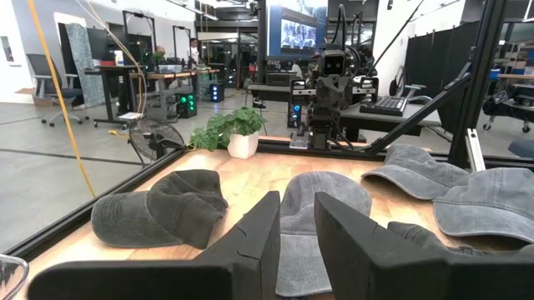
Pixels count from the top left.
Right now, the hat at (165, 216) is 13 in from the gripper tips.
